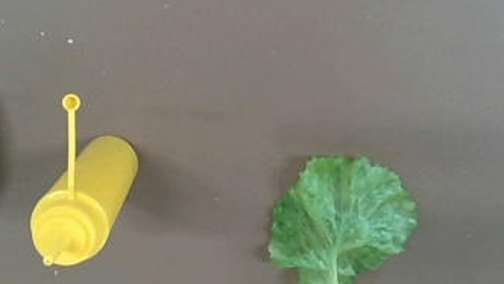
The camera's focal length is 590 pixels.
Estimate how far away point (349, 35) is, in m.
0.469
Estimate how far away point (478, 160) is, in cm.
49.1
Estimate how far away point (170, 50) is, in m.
0.472
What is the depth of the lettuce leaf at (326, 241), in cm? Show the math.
Actual span ~ 10.1 cm
Endpoints: (274, 212), (376, 269)
Span in pixels = sqrt((376 - 274)**2 + (269 - 212)**2) = 117 px
Distance = focal length * actual span / span in pixels = 590 * 10.1 / 117 = 50.9 cm
